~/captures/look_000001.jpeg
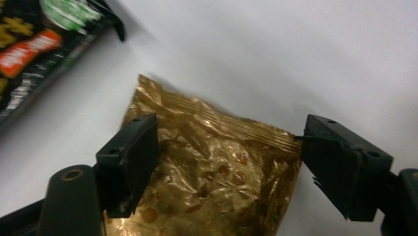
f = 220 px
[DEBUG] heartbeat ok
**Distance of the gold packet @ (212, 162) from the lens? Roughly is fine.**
approx. 94 millimetres

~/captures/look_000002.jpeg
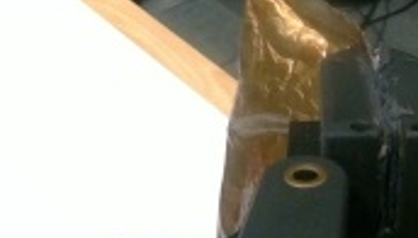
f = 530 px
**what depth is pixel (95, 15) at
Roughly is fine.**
approx. 587 millimetres

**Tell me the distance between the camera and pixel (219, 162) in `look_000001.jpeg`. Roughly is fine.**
approx. 93 millimetres

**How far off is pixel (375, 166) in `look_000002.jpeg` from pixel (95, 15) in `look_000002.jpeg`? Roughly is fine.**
approx. 542 millimetres

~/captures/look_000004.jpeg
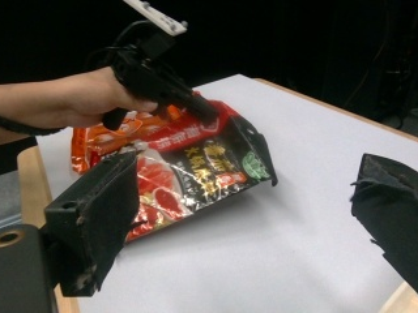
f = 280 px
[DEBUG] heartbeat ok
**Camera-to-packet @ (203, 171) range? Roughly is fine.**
approx. 338 millimetres

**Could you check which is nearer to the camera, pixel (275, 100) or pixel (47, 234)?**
pixel (47, 234)

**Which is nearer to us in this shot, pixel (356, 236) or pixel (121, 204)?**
pixel (121, 204)

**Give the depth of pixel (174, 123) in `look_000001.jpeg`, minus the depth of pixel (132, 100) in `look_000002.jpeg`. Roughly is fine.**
-396 millimetres

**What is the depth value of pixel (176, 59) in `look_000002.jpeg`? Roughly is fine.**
approx. 549 millimetres

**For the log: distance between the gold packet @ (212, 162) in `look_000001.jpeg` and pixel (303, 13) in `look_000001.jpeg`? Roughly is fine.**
approx. 114 millimetres

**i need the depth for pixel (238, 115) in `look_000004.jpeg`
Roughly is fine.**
approx. 357 millimetres

